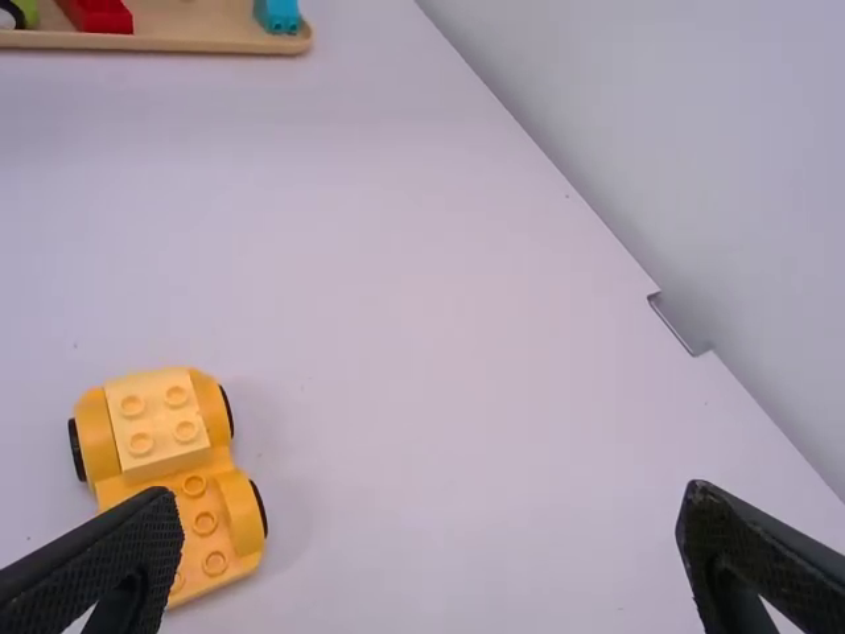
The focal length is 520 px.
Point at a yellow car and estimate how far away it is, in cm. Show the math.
Pixel: (145, 429)
Endpoints: (131, 375), (204, 592)
Span in the image = sqrt((204 - 131)^2 + (592 - 375)^2) = 229 px
Physical span ≈ 8.9 cm
Distance from the camera = focal length * physical span / span in the image = 520 * 8.9 / 229 = 20.2 cm
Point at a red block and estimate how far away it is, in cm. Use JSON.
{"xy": [119, 19], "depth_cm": 36.9}
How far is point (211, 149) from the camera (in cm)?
35.7
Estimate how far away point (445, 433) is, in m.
0.294
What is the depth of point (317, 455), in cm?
25.9
